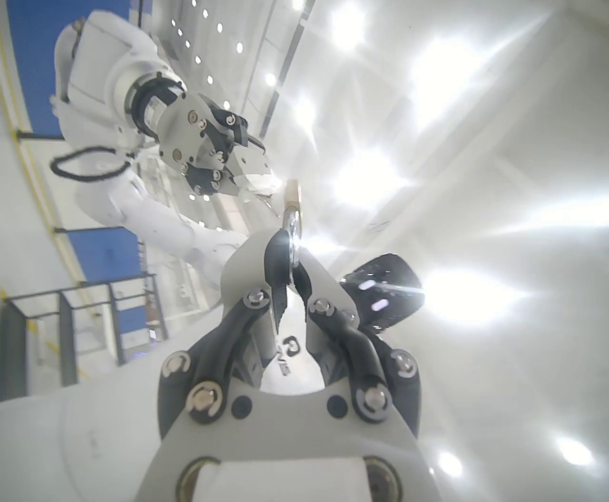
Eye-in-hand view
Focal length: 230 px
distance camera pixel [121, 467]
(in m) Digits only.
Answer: 0.27
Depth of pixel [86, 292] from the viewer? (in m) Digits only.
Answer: 3.98
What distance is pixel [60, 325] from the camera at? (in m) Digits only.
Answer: 1.62
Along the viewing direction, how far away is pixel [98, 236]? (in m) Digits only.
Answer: 3.41
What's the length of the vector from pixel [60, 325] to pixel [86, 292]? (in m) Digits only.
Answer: 3.12
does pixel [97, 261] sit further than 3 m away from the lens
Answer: yep
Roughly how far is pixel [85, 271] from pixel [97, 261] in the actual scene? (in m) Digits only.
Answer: 0.34
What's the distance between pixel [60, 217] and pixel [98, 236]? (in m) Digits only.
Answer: 0.58
